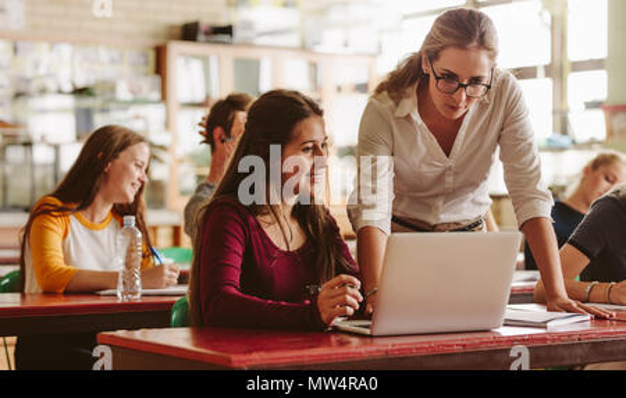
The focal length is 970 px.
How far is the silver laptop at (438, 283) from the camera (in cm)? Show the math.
Edge pixels: (333, 324), (503, 321)
Actual size ≈ 31.8 cm
Apparent size = √((503 − 333)² + (324 − 321)²) = 170 px
Depth = focal length × actual size ÷ apparent size = 970 × 31.8 ÷ 170 = 181.4 cm
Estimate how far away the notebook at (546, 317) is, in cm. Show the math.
Edge pixels: (505, 313), (591, 319)
Actual size ≈ 18.5 cm
Apparent size = √((591 − 505)² + (319 − 313)²) = 86 px
Depth = focal length × actual size ÷ apparent size = 970 × 18.5 ÷ 86 = 208.7 cm
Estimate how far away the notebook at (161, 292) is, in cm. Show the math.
Edge pixels: (98, 291), (187, 291)
Actual size ≈ 27.1 cm
Apparent size = 187 − 98 = 89 px
Depth = focal length × actual size ÷ apparent size = 970 × 27.1 ÷ 89 = 295.4 cm
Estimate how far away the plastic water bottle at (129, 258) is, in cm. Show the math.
Edge pixels: (132, 215), (128, 301)
Actual size ≈ 26.8 cm
Apparent size = √((132 − 128)² + (301 − 215)²) = 86 px
Depth = focal length × actual size ÷ apparent size = 970 × 26.8 ÷ 86 = 302.3 cm
